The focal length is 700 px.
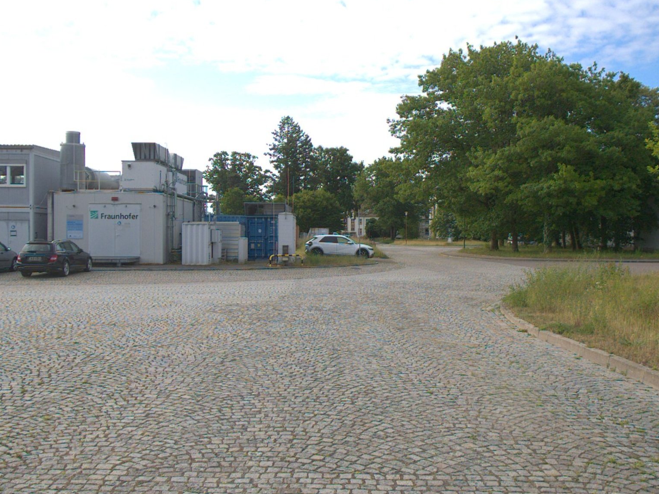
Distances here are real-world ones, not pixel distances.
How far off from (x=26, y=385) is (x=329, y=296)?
12.1 meters

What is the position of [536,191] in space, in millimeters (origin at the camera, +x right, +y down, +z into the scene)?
(13881, -3555, 46665)

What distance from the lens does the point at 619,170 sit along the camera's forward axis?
4688 centimetres

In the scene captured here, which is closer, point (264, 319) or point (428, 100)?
point (264, 319)

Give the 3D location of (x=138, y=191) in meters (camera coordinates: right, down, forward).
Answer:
(-9.72, -2.71, 35.31)

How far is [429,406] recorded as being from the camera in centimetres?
662

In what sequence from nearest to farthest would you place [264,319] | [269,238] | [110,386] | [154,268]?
[110,386] < [264,319] < [154,268] < [269,238]

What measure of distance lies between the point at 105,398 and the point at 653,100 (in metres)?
56.5

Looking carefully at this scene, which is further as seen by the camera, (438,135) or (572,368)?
(438,135)

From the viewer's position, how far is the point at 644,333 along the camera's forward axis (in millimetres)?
10510

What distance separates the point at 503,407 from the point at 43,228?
1349 inches

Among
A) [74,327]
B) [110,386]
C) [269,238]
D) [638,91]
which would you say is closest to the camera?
[110,386]

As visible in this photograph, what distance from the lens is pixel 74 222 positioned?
3521 cm

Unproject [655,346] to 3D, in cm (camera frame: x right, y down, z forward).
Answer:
(452, 132, 966)

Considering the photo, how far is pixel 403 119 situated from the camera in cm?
6371

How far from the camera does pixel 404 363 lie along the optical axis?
8.73 meters

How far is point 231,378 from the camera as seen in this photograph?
7.81 metres

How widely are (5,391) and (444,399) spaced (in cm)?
434

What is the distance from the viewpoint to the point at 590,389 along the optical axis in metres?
7.50

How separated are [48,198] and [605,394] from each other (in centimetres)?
3286

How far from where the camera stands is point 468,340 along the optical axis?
37.1ft

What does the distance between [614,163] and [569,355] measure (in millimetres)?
41028

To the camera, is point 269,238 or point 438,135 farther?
point 438,135
